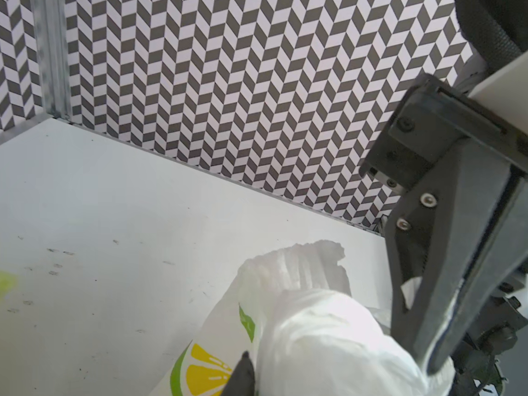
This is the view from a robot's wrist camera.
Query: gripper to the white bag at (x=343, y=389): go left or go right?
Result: right
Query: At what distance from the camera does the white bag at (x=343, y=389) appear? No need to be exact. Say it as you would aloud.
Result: seven centimetres
